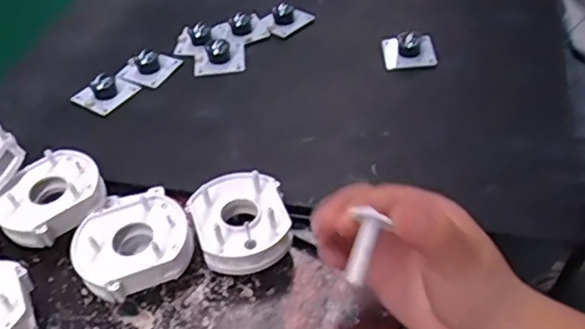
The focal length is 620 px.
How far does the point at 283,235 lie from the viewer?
38.9cm

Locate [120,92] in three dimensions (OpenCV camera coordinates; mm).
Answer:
(-148, -62, 533)

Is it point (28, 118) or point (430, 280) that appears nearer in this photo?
point (430, 280)

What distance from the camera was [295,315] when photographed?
0.37 meters

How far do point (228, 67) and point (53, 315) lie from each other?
0.860 feet

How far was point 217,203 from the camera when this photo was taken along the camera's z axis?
405mm

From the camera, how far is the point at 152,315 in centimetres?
37.7

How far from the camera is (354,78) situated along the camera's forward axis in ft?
1.79

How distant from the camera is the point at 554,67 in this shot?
544mm

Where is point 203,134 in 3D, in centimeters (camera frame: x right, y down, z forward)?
(-7.0, -2.4, 48.8)

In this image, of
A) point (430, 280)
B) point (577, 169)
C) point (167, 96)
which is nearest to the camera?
point (430, 280)

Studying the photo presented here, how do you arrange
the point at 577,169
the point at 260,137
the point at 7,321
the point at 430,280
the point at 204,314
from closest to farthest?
the point at 430,280, the point at 7,321, the point at 204,314, the point at 260,137, the point at 577,169

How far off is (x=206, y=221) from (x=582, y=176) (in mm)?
560

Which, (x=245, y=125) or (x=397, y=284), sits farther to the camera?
(x=245, y=125)

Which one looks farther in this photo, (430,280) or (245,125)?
(245,125)

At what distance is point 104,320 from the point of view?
1.243 ft

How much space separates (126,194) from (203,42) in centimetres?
18.9

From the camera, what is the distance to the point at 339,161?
454mm

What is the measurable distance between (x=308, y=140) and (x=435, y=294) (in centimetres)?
20.2

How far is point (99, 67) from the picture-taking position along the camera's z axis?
0.56 metres

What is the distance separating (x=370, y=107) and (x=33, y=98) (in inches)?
11.30

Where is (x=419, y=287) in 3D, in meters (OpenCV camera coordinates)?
(0.065, 0.063, 0.315)

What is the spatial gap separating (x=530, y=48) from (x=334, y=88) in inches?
7.35
